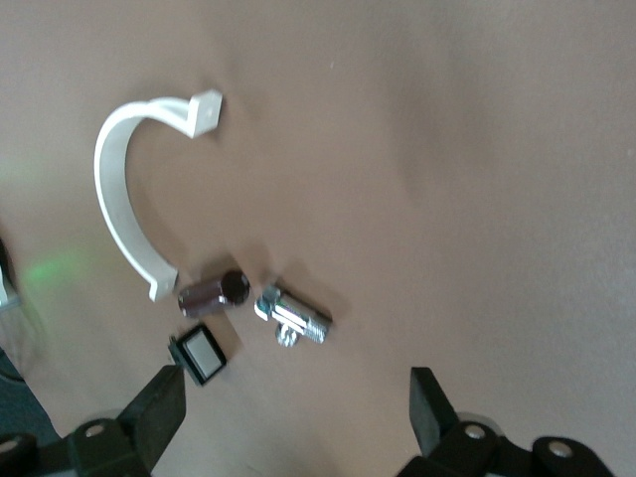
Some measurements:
[INFO] the spot at pixel (258,206) distance from viewpoint: 11.3 inches.
[INFO] the spot at pixel (554,447) depth from viewpoint: 3.8 inches.
[INFO] larger camera distance the spot at pixel (172,389) or the spot at pixel (439,231): The spot at pixel (439,231).
[INFO] the spot at pixel (577,377) depth estimate: 9.0 inches.
[INFO] estimated depth of the spot at pixel (542,64): 7.0 inches.
[INFO] line length the spot at pixel (542,64) to the spot at pixel (172,389): 8.3 inches.
[INFO] the spot at pixel (258,206) → the spot at pixel (554,447) length: 9.1 inches.
[INFO] measured depth of the spot at pixel (569,367): 9.0 inches.
